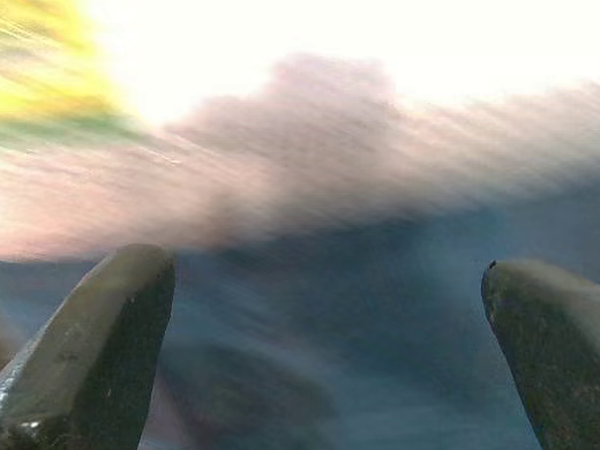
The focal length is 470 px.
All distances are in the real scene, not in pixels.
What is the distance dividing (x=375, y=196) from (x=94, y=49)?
12.9 centimetres

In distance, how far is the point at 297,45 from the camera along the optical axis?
5.85 inches

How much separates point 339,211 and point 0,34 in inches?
5.64

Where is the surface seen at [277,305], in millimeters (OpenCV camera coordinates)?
(-13, 45, 262)

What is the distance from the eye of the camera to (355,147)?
0.186 meters

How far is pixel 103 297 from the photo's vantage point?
0.236 ft

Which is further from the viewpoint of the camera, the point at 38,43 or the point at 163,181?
the point at 163,181

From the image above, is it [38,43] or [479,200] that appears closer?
[38,43]

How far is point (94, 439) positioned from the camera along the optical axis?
0.062m

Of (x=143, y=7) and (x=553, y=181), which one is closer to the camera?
(x=143, y=7)

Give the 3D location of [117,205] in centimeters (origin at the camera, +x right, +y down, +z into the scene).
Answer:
(-7.3, -0.8, 18.5)

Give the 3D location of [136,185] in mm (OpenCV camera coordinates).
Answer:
(-63, -15, 178)

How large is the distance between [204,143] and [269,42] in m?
0.044

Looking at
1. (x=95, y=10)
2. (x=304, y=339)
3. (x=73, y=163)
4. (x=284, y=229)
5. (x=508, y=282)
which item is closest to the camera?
(x=508, y=282)

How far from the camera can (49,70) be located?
0.137 metres

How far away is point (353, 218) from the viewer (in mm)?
224

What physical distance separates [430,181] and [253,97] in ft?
0.318

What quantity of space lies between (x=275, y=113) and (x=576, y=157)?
0.156m

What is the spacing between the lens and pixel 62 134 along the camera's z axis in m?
0.155

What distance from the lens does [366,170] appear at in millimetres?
198

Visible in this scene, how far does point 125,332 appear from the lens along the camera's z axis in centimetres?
7.1

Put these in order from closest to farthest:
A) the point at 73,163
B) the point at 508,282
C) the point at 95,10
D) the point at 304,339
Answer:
the point at 508,282, the point at 95,10, the point at 73,163, the point at 304,339

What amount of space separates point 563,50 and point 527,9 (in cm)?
2.9
